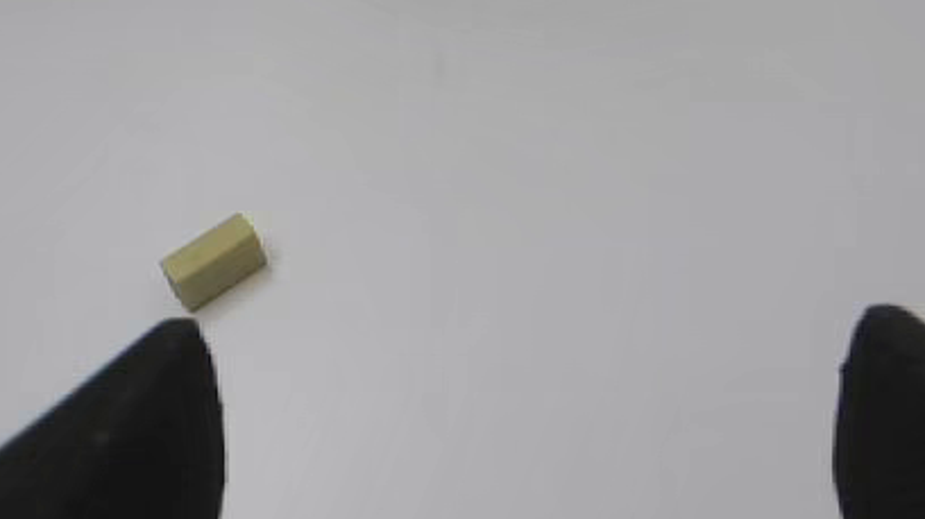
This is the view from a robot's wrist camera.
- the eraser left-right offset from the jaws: 10.3 centimetres to the left
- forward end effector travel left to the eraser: 22.2 centimetres
